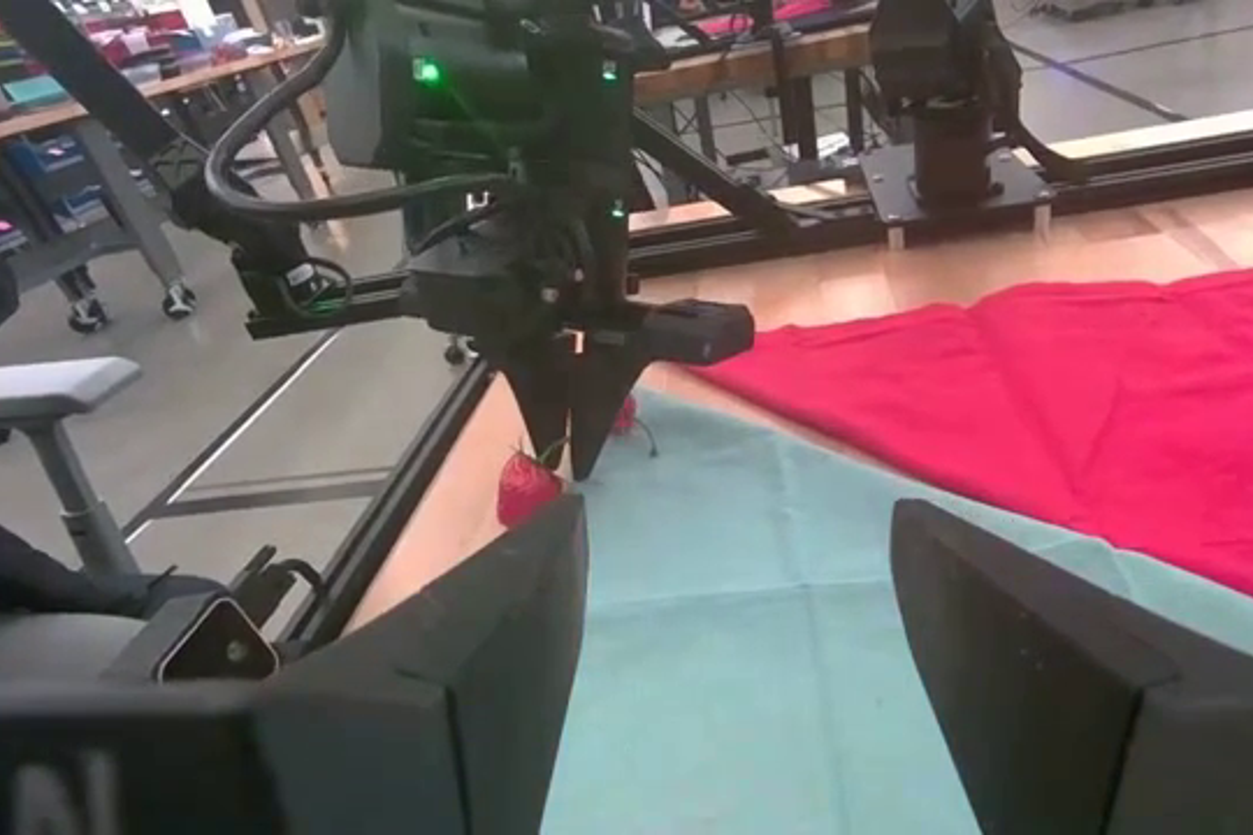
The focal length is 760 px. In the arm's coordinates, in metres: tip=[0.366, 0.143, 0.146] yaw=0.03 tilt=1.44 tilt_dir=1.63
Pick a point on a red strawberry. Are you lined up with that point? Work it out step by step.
Red strawberry: at (527, 483)
Where the gripper would land if lowered vertically: below the image
Error right in the image: about -0.112 m
Error up in the image: about 0.224 m
Image right, in the arm's axes = (cos(yaw), sin(yaw)) = (cos(0.03), sin(0.03)) = (1.000, 0.030)
Image up, in the arm's axes = (-sin(yaw), cos(yaw)) = (-0.030, 1.000)
Move = error right * image right + error up * image up = -0.112 * (1.000, 0.030) + 0.224 * (-0.030, 1.000) = (-0.119, 0.221) m
Goal = tip + move = (0.366, 0.143) + (-0.119, 0.221) = (0.247, 0.364) m
Distance to move = sqrt((-0.119)^2 + 0.221^2) = 0.251 m
Lined up (within 0.02 m)? 0.251 >= 0.02, so no
